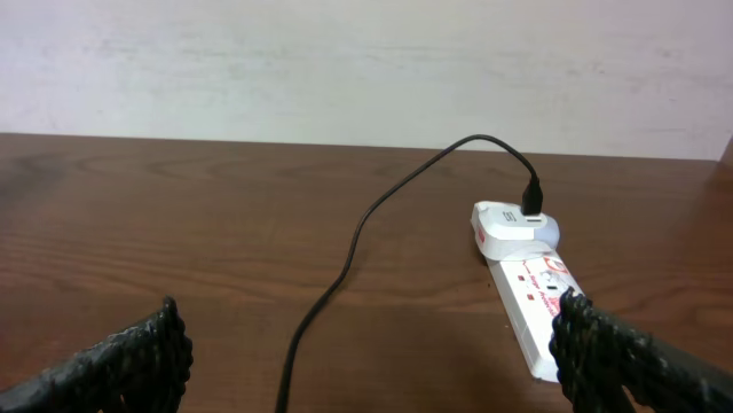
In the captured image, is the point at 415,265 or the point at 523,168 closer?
the point at 415,265

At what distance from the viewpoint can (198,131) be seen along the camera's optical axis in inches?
24.30

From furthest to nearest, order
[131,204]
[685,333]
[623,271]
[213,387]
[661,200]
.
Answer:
1. [661,200]
2. [131,204]
3. [623,271]
4. [685,333]
5. [213,387]

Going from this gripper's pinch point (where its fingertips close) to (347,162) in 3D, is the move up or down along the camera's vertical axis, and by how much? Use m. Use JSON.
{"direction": "up", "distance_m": 0.099}

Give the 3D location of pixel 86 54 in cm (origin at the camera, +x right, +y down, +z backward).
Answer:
(-42.0, -22.8, -55.9)

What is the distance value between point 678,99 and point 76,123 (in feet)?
3.172

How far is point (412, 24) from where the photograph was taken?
524 millimetres

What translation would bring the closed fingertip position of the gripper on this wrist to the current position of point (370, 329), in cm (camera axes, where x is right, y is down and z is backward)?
(0.6, 6.6, -20.4)

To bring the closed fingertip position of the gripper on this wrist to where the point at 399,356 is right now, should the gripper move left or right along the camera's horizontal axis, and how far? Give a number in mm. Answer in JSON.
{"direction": "right", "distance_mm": 27}

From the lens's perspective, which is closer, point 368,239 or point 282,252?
point 282,252

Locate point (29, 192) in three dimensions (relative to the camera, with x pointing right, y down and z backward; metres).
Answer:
(-0.431, -0.016, -0.475)

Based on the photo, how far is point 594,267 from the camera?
36.8cm

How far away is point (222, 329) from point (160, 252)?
13.3 cm

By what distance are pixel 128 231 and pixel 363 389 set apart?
316 mm

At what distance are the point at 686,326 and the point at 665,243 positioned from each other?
0.132m

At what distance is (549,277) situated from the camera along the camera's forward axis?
0.310 m

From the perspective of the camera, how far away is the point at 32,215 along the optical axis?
1.414 feet

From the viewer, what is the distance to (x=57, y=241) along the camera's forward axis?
15.32 inches

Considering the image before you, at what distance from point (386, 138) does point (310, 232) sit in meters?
0.265

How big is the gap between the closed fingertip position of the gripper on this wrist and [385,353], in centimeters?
20.0

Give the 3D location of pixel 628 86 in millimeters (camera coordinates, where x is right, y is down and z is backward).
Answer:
(401, -179, -557)

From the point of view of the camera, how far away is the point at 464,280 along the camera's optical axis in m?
0.350

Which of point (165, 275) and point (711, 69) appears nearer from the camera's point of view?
point (165, 275)

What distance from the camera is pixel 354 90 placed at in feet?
1.883

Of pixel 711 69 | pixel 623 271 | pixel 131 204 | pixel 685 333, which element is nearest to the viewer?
pixel 685 333

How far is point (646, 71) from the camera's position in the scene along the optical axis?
54.4cm

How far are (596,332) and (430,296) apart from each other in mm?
259
